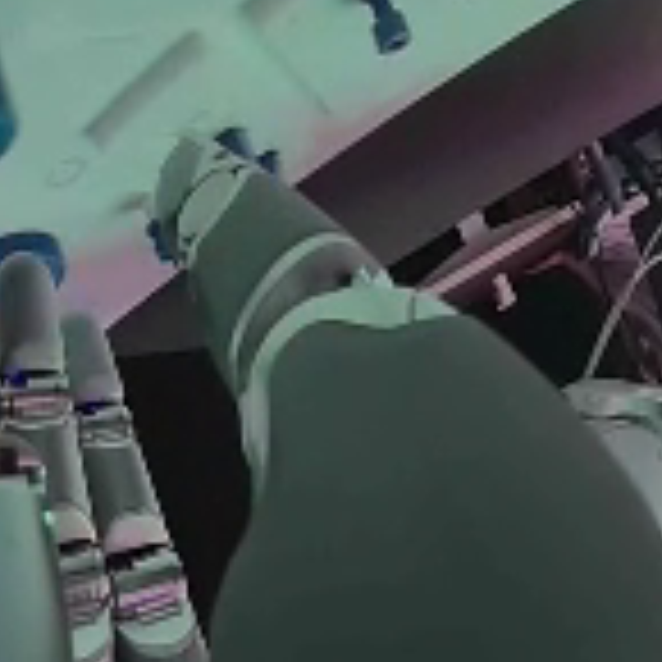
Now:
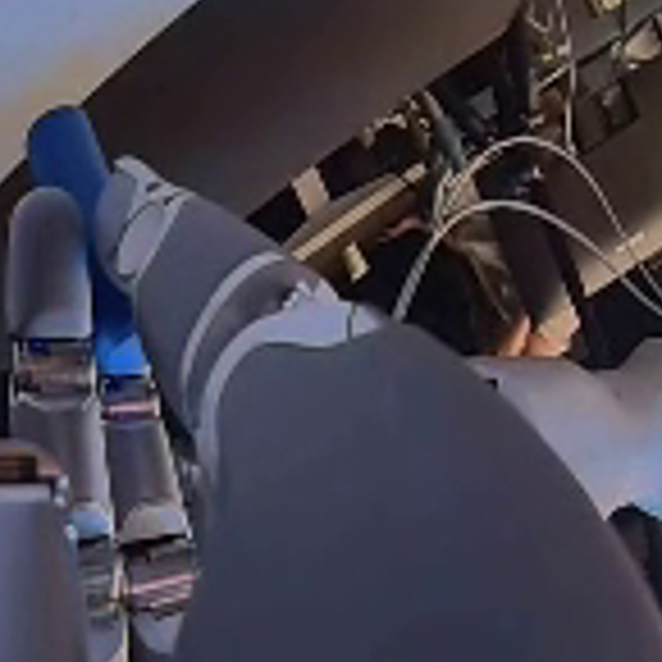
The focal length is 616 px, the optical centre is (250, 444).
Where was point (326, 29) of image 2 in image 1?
[551, 88]
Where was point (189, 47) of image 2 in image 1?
[458, 96]
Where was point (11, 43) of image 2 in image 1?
[364, 82]
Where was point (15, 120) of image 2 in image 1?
[336, 138]
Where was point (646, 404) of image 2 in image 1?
out of view
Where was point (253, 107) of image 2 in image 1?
[480, 145]
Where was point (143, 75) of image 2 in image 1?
[422, 114]
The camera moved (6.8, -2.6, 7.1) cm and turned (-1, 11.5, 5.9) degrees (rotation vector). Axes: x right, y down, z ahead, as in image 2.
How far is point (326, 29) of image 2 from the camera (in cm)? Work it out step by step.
Match in image 1: (551, 88)
Lens distortion: too large to triangulate
Estimated depth: about 35.1 cm
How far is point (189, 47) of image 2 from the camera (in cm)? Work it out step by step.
Match in image 1: (458, 96)
Lens distortion: too large to triangulate
Estimated depth: about 27.9 cm
